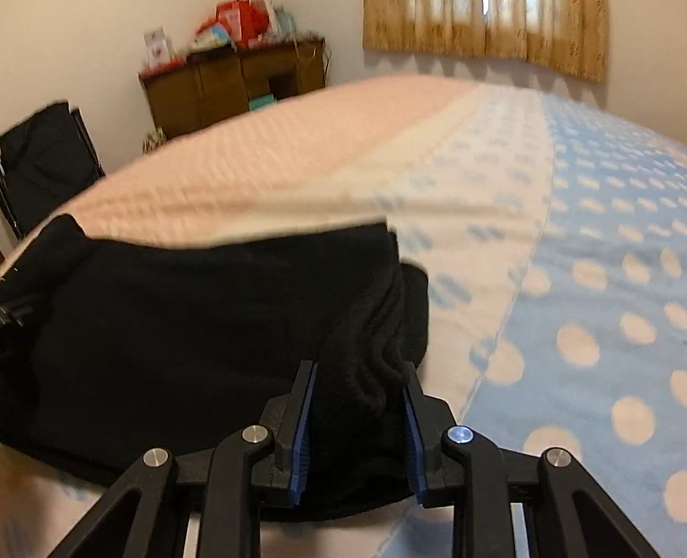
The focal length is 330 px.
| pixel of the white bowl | White bowl not visible. |
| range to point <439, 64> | 1.760 m. |
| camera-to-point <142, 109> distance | 1.599 m. |
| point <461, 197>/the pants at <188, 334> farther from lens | Point <461, 197>. |
